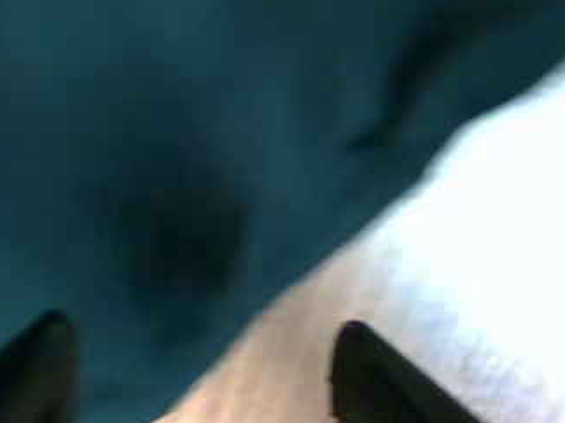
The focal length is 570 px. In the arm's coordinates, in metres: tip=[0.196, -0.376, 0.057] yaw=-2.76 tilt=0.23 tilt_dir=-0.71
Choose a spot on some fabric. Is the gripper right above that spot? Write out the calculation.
Fabric: at (69, 62)
Going straight down, the gripper lands at: (229, 211)
Offset right in the picture ~ -0.044 m
Offset up in the picture ~ 0.039 m
Picture right, in the arm's axes = (cos(yaw), sin(yaw)) = (cos(-2.76), sin(-2.76)) = (-0.928, -0.372)
Picture up, in the arm's axes = (-sin(yaw), cos(yaw)) = (0.372, -0.928)
Move = offset right * picture right + offset up * picture up = -0.044 * (-0.928, -0.372) + 0.039 * (0.372, -0.928) = (0.055, -0.020) m
Goal = tip + move = (0.196, -0.376) + (0.055, -0.020) = (0.251, -0.396) m
Distance to move = sqrt(0.055**2 + (-0.020)**2) = 0.059 m
Lined up (within 0.02 m)? 0.059 >= 0.02, so no
